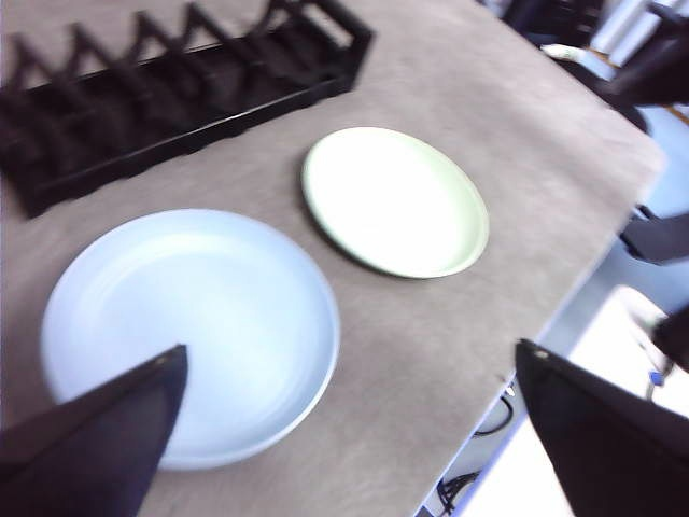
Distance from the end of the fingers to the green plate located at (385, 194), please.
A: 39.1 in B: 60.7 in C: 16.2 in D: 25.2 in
C
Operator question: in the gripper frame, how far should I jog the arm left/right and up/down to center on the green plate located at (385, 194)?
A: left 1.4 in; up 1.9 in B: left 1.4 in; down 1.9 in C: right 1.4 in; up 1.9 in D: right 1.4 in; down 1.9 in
D
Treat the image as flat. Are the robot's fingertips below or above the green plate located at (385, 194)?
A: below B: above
A
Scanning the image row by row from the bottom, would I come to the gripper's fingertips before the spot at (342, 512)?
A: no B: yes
A
